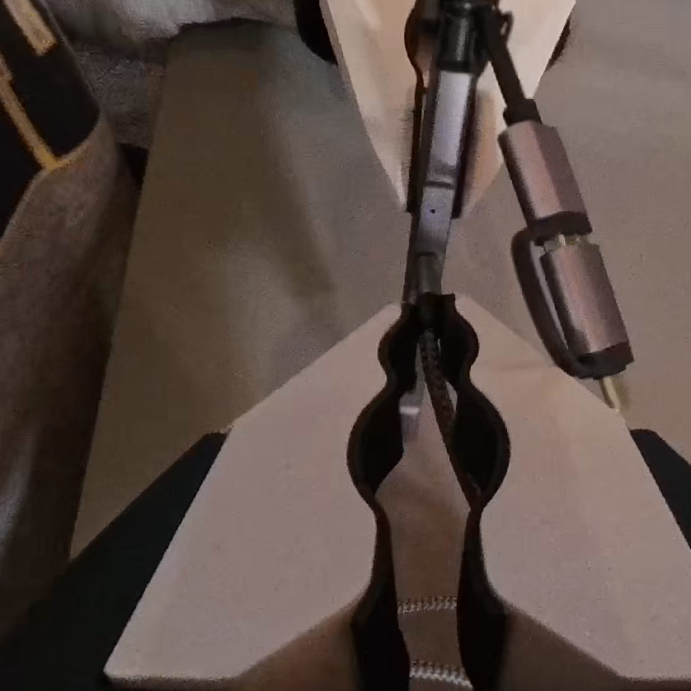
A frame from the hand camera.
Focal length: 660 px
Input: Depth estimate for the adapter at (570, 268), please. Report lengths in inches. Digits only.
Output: 4.7
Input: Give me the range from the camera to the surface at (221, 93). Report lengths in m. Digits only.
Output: 0.290
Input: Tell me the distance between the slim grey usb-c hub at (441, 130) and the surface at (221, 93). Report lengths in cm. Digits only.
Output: 17.7
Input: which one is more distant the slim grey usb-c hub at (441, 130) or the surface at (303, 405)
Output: slim grey usb-c hub at (441, 130)
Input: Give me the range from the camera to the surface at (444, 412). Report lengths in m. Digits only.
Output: 0.145
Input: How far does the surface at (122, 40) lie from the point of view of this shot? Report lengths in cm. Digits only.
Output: 29.7
